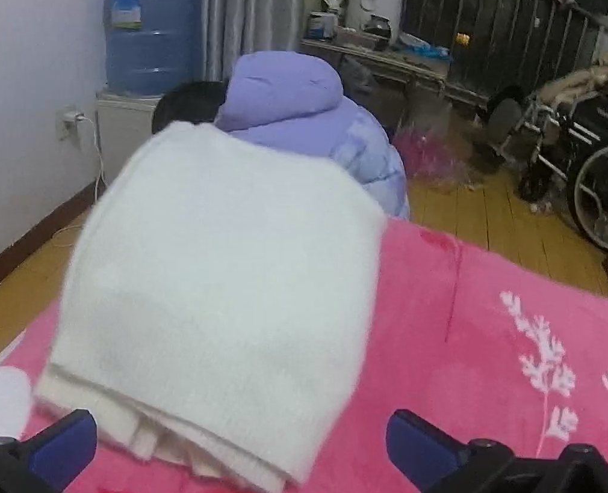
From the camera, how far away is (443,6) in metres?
2.629

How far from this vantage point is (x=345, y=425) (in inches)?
13.03

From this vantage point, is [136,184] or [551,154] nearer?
[136,184]

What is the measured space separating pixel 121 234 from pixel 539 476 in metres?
0.305

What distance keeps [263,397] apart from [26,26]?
3.919 feet

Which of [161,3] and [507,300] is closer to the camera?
[507,300]

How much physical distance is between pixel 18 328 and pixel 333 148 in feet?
2.840

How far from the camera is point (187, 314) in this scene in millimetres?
290

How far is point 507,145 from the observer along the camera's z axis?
6.598 ft

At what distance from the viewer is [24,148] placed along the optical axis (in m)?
1.084

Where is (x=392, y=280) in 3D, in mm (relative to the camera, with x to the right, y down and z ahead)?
(95, 35, 478)

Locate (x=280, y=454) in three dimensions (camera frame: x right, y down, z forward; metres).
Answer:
(-0.012, 0.127, 0.257)

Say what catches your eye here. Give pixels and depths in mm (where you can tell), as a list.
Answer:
- wheelchair [599,156]: 1638 mm
- lilac puffer jacket [298,107]: 834 mm
- folded white knit garment [219,288]: 307 mm
- blue water jug [150,27]
- pink flowered blanket [508,331]: 448 mm

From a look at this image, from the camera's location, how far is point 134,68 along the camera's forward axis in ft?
4.127

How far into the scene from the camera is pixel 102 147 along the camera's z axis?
1381 mm

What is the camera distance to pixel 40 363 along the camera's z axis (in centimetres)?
32.6

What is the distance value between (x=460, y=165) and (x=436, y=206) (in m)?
0.364

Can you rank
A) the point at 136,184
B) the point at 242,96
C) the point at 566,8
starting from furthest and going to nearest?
the point at 566,8, the point at 242,96, the point at 136,184
